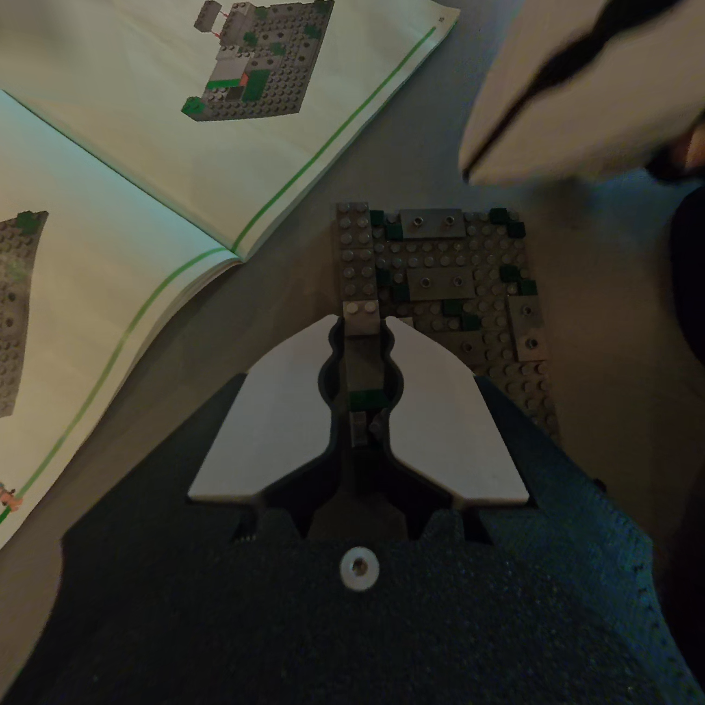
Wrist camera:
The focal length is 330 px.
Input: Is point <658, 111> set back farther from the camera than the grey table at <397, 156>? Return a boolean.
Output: False
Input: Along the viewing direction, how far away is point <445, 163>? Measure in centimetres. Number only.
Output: 17.4
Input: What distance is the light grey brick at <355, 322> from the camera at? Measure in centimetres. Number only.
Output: 14.5
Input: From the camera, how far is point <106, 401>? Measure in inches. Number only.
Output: 5.3
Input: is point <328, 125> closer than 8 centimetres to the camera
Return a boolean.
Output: False
